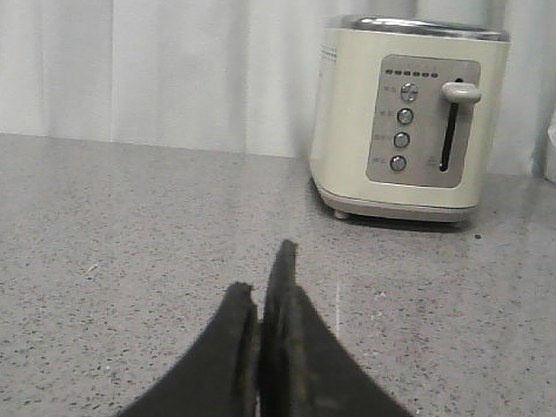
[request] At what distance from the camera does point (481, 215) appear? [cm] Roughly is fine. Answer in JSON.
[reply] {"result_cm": 59}
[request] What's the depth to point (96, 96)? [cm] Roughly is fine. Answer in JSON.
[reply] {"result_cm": 75}
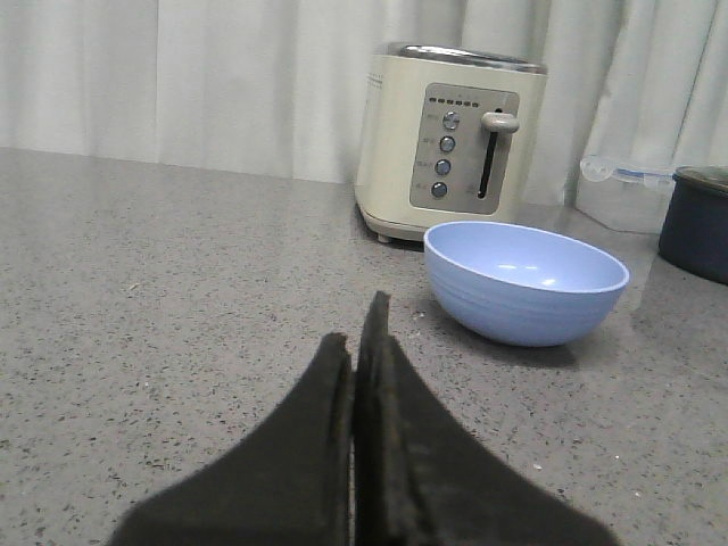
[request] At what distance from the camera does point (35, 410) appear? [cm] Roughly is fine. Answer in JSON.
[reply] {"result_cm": 25}
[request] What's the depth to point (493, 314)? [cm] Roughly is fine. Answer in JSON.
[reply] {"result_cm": 33}
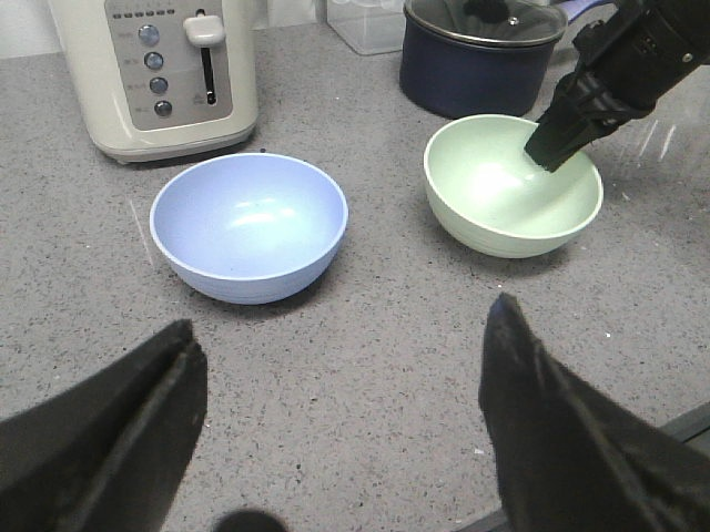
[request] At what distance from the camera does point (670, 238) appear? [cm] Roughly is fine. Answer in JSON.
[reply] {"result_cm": 47}
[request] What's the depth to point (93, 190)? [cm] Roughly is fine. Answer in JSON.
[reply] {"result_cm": 47}
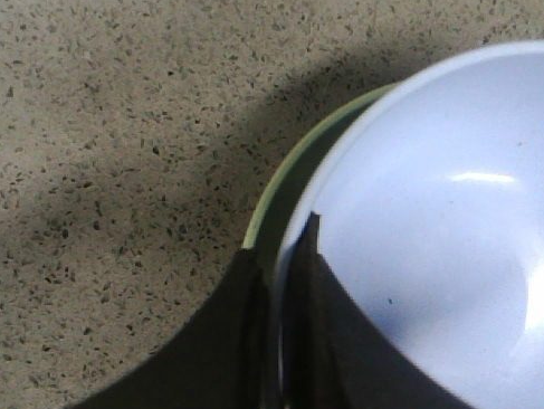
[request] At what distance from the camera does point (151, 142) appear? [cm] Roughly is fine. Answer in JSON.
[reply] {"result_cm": 20}
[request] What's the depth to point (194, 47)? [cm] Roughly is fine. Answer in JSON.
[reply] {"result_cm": 20}
